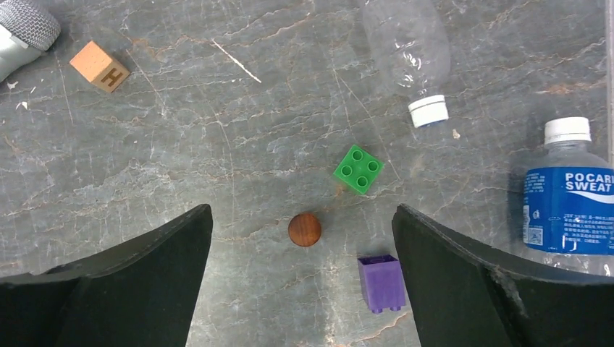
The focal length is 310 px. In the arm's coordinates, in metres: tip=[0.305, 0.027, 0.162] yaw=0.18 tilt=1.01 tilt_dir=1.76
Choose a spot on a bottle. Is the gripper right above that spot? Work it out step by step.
Bottle: at (402, 22)
Going straight down, the gripper lands at: (306, 210)
Offset right in the image ≈ 0.083 m
Offset up in the image ≈ 0.161 m
Image right, in the arm's axes = (cos(yaw), sin(yaw)) = (cos(0.18), sin(0.18)) = (0.984, 0.179)
Image up, in the arm's axes = (-sin(yaw), cos(yaw)) = (-0.179, 0.984)
Move = offset right · image right + offset up · image up = 0.083 · (0.984, 0.179) + 0.161 · (-0.179, 0.984) = (0.053, 0.173) m
Target = tip + move = (0.305, 0.027) + (0.053, 0.173) = (0.358, 0.200) m
Distance to move = √(0.053² + 0.173²) = 0.181 m
Lined up (within 0.02 m)? 0.181 ≥ 0.02, so no
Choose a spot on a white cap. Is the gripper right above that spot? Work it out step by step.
White cap: at (427, 108)
Going straight down, the gripper lands at: (306, 210)
Offset right in the image ≈ 0.105 m
Offset up in the image ≈ 0.087 m
Image right, in the arm's axes = (cos(yaw), sin(yaw)) = (cos(0.18), sin(0.18)) = (0.984, 0.179)
Image up, in the arm's axes = (-sin(yaw), cos(yaw)) = (-0.179, 0.984)
Move = offset right · image right + offset up · image up = 0.105 · (0.984, 0.179) + 0.087 · (-0.179, 0.984) = (0.088, 0.104) m
Target = tip + move = (0.305, 0.027) + (0.088, 0.104) = (0.393, 0.131) m
Distance to move = √(0.088² + 0.104²) = 0.136 m
Lined up (within 0.02 m)? 0.136 ≥ 0.02, so no
